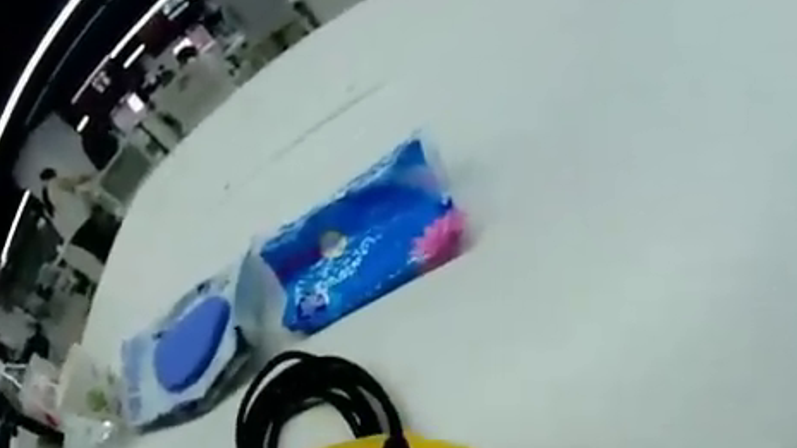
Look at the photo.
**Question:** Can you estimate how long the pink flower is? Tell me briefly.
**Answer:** 35 mm end to end.

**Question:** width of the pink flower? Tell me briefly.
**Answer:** Probably around 24 mm.

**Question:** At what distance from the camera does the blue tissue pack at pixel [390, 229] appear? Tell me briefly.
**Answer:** 227 mm.

